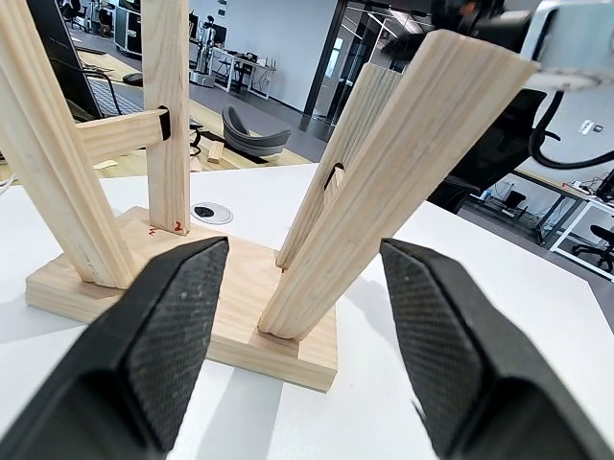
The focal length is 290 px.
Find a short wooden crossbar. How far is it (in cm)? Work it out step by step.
Pixel: (119, 135)
Edges: (120, 116), (128, 152)
Span in pixels = √((128 - 120)² + (152 - 116)²) = 37 px
Real span ≈ 2.4 cm
Distance from the camera = focal length × real span / span in pixels = 290 × 2.4 / 37 = 18.8 cm
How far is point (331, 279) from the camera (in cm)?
17.5
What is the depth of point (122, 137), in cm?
19.6
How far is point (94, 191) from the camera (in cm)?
16.1
